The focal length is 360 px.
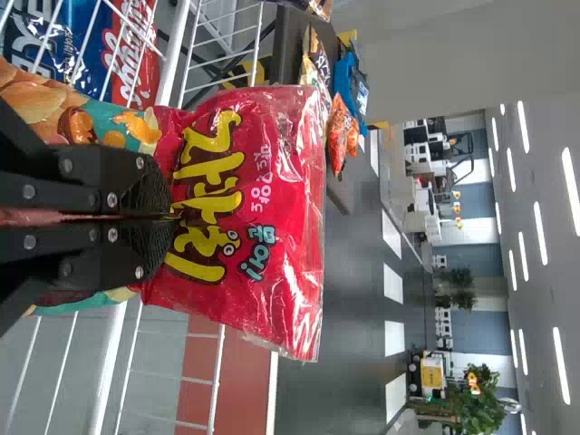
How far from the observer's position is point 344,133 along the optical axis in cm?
133.0

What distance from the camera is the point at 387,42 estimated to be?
167.6cm

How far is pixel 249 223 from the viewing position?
0.164m

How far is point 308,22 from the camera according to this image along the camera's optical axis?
3.968 feet

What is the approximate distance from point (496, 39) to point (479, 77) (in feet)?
0.788

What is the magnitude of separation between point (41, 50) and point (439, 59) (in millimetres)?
1812

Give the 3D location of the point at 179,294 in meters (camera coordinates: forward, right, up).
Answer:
(0.181, -0.058, -0.041)

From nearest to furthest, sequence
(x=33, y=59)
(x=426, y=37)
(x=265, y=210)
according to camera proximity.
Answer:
(x=265, y=210) < (x=33, y=59) < (x=426, y=37)

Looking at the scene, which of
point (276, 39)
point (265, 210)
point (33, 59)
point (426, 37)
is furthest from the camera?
point (426, 37)

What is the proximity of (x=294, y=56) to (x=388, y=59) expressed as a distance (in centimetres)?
85.8

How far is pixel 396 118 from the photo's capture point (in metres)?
2.192

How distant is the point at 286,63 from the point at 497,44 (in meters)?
1.123

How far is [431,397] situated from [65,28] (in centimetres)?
710.6

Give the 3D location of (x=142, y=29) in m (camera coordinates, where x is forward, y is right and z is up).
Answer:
(0.331, -0.142, 0.175)

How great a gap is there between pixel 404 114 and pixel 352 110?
815 millimetres

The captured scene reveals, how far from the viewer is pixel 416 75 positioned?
1.837 m

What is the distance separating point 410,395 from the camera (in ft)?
20.212

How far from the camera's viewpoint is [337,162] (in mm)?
1298

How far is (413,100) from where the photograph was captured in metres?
2.020

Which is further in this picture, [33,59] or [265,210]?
[33,59]

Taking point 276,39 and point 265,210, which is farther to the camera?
point 276,39

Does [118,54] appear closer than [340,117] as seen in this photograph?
Yes

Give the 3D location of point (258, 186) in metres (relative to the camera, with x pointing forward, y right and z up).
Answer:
(0.165, -0.016, 0.013)
